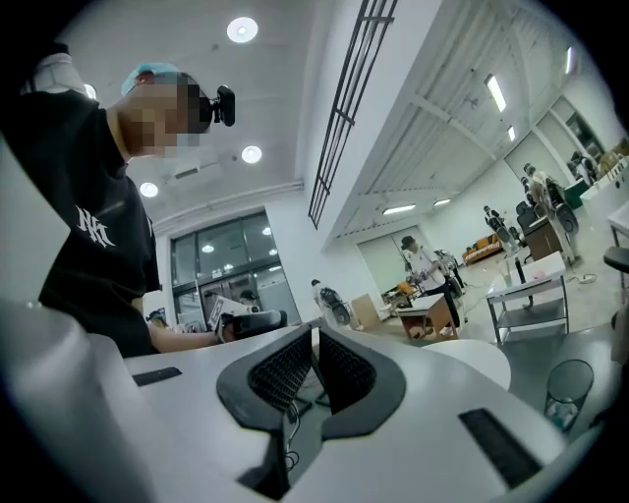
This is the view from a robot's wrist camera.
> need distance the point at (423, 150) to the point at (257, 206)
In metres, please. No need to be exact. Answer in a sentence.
I'd say 4.5 metres.
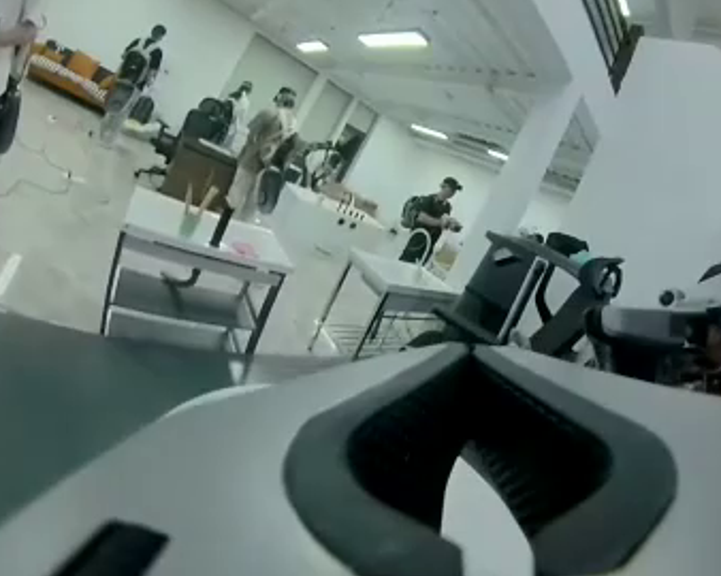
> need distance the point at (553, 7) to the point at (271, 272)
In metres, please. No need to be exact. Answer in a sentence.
I'd say 2.2 metres.
